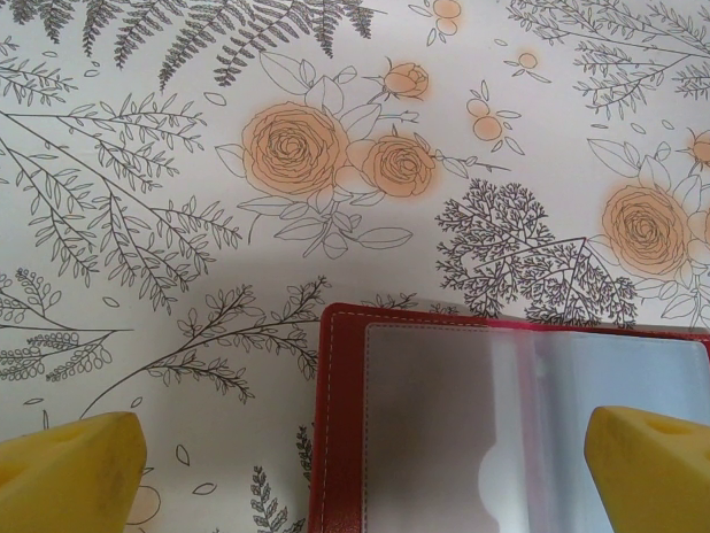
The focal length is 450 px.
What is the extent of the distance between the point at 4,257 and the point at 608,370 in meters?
0.207

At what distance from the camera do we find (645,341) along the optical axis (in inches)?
6.26

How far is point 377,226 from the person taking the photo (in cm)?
16.7

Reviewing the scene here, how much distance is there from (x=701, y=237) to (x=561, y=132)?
0.073 metres

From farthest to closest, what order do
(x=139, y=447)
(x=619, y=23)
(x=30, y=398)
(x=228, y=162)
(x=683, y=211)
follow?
(x=619, y=23) → (x=683, y=211) → (x=228, y=162) → (x=30, y=398) → (x=139, y=447)

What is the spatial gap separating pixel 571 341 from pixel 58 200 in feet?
0.608

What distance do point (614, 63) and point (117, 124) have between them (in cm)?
21.5

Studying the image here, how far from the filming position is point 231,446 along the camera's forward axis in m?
0.141

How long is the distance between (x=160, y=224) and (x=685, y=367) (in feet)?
0.638

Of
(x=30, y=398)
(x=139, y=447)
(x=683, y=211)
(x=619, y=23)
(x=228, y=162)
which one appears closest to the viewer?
(x=139, y=447)

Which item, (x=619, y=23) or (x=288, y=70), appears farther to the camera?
(x=619, y=23)

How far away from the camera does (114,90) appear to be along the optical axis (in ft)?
0.548

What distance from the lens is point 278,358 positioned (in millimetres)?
150

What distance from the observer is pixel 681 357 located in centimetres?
16.0

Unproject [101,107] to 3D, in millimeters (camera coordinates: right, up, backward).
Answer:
(-94, 59, -164)

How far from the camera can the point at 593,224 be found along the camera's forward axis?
0.180 meters

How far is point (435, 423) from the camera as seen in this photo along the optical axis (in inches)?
5.55

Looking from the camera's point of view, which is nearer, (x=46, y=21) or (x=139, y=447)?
(x=139, y=447)

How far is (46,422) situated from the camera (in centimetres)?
13.6

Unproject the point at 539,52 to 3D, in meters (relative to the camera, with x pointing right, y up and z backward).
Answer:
(0.083, 0.097, -0.200)

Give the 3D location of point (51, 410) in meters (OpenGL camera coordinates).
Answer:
(-0.094, -0.044, -0.137)

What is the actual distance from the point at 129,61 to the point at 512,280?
0.169 meters

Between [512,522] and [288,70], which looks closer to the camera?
[512,522]
